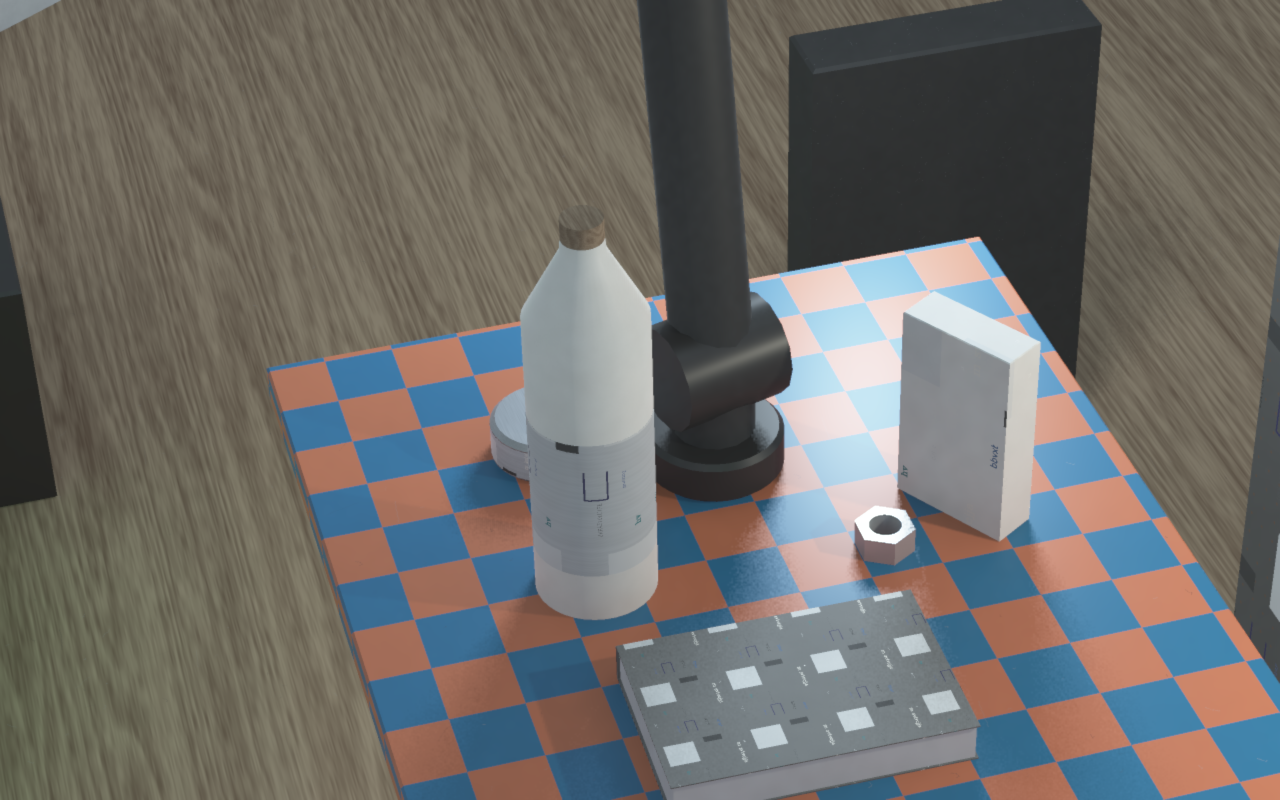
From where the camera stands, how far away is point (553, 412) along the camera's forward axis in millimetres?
2082

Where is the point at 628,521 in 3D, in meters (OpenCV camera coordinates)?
(-0.008, 0.084, 2.141)

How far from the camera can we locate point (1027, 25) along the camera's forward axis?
3.50 m

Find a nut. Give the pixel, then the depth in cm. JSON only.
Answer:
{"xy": [884, 535], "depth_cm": 225.1}

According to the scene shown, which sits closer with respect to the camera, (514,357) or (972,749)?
(972,749)

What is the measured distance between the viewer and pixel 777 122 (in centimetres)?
444.0

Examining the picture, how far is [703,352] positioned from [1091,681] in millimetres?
363

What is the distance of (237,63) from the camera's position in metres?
4.61

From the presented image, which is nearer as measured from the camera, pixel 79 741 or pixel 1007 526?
pixel 1007 526

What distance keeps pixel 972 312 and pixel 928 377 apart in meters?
0.06

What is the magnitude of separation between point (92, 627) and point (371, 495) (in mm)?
1379

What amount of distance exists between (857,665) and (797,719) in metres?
0.07

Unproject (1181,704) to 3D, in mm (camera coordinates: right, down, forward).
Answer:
(367, 206, 2101)

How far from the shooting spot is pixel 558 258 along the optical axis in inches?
80.50

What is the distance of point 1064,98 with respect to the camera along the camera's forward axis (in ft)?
11.66

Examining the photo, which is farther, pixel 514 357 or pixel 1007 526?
pixel 514 357

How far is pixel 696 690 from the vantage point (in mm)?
2080

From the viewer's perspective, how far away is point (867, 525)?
2229mm

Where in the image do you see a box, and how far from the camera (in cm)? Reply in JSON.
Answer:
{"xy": [967, 414], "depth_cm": 220.1}
